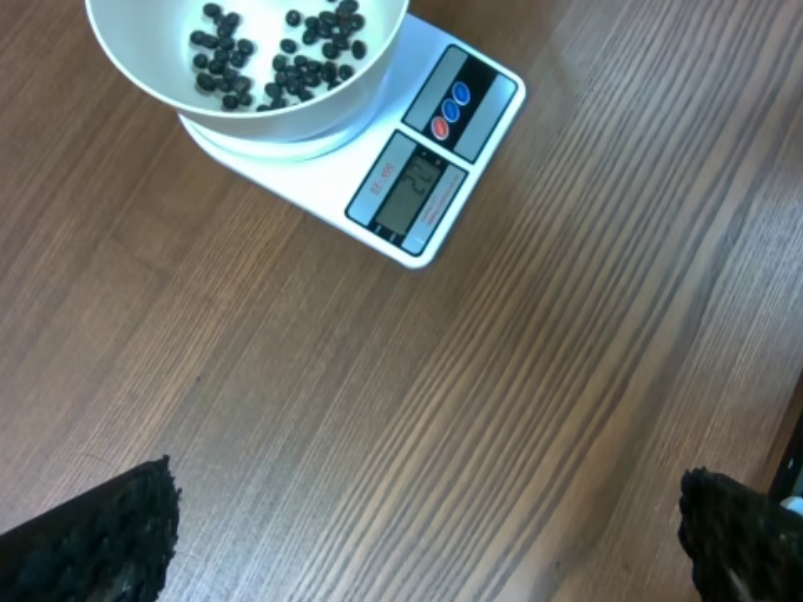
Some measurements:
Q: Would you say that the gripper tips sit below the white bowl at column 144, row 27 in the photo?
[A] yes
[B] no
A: A
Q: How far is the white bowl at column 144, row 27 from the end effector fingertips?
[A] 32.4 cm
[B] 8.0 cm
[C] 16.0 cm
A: A
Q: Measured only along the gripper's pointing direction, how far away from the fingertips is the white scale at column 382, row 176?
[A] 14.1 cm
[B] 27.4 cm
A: B
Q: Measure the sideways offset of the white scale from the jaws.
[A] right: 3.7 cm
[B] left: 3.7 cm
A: B
